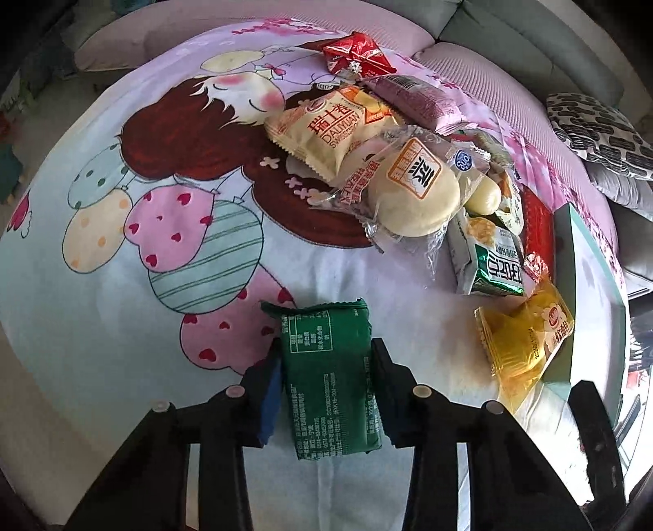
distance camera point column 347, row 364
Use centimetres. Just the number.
10

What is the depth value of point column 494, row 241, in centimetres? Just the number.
15

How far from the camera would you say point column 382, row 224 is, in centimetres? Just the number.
14

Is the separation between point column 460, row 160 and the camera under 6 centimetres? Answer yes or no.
No.

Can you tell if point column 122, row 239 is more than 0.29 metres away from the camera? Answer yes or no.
No.

